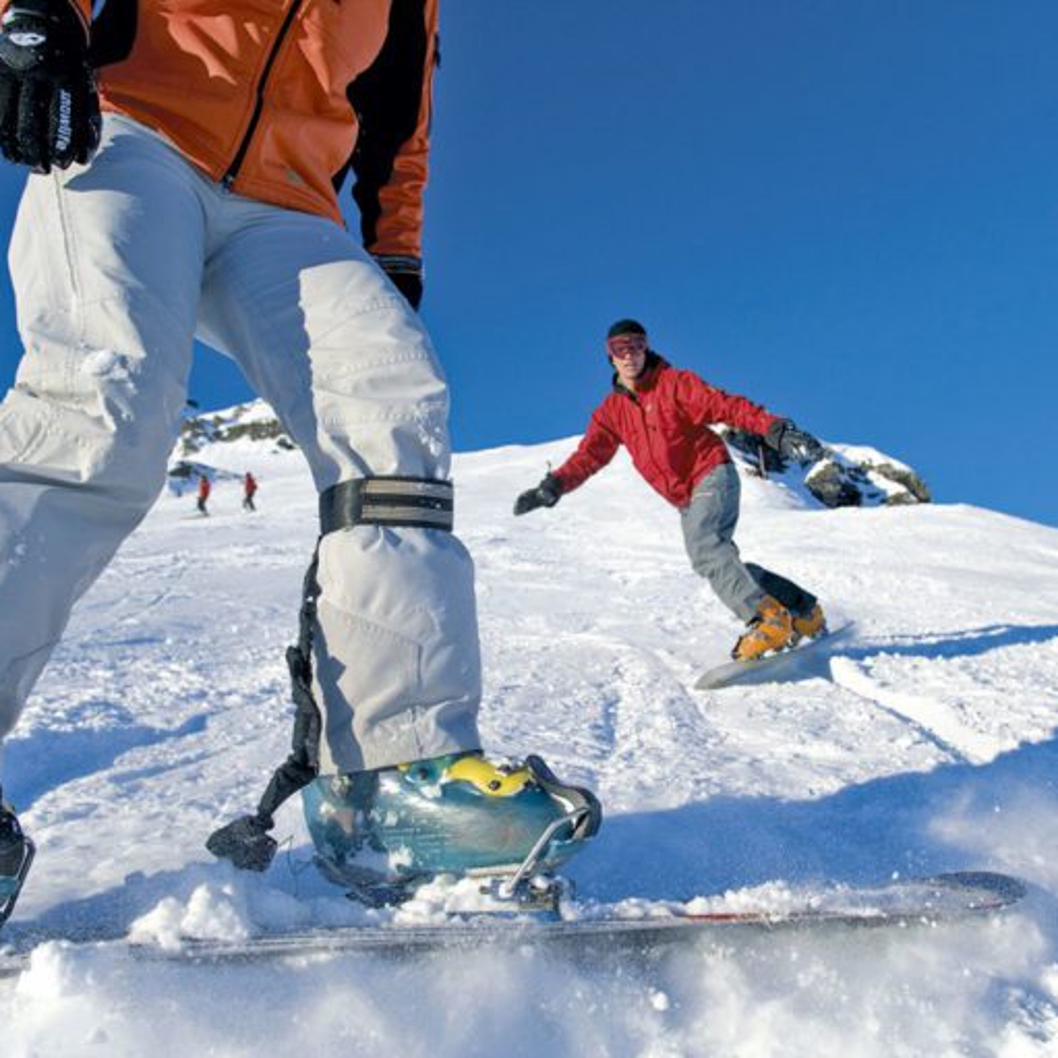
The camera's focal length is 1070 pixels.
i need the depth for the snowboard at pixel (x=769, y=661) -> about 435 cm
